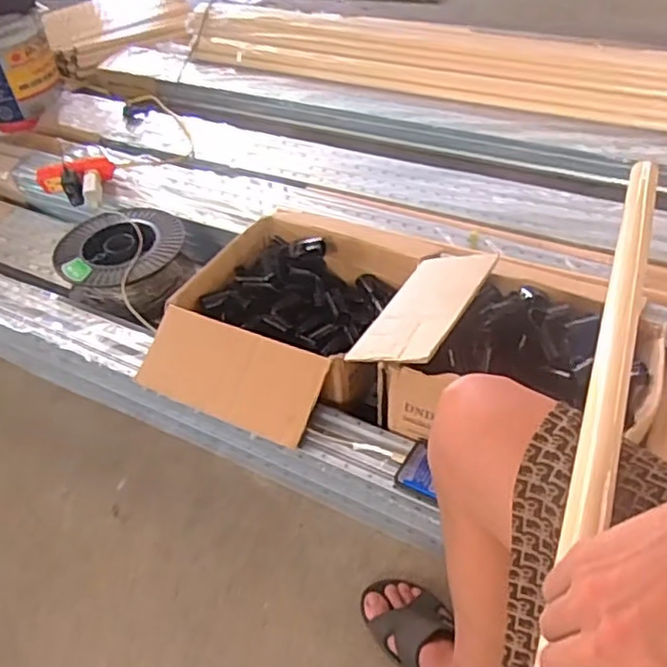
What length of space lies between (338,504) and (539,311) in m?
0.420

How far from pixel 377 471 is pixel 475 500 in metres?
0.353

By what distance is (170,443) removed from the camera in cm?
112.7

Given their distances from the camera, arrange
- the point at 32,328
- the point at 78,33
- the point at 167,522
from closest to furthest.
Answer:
the point at 167,522
the point at 32,328
the point at 78,33

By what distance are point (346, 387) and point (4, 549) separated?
1.931 feet

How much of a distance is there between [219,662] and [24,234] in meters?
1.015

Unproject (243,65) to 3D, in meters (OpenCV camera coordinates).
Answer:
(-0.266, -0.793, 1.967)

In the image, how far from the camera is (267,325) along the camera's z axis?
3.631ft

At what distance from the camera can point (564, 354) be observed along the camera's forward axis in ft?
3.157

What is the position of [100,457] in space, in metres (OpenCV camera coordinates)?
(-0.395, 0.210, 1.127)

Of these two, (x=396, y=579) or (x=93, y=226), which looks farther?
(x=93, y=226)

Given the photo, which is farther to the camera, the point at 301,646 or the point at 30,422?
the point at 30,422

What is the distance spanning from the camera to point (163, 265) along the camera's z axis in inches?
48.52

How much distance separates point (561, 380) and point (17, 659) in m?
0.849

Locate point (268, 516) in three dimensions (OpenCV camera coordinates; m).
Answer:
(-0.099, 0.280, 1.020)

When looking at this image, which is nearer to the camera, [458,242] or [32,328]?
[32,328]

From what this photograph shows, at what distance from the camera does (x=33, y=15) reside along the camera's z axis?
1783mm

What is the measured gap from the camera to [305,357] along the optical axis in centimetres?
94.6

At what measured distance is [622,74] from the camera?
5.366 feet

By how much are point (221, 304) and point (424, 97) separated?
94.6cm

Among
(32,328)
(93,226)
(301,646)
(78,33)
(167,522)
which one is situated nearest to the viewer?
(301,646)

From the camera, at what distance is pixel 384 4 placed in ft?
7.854

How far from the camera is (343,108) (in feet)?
5.848
